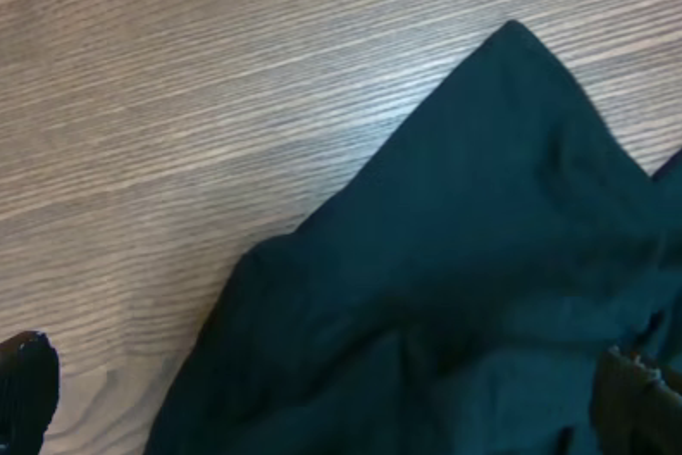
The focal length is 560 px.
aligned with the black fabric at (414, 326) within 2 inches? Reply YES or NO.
NO
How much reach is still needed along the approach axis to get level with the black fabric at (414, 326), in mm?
Something like 144 millimetres.
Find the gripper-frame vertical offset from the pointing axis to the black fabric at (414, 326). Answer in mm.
It's 121 millimetres down in the gripper's frame.
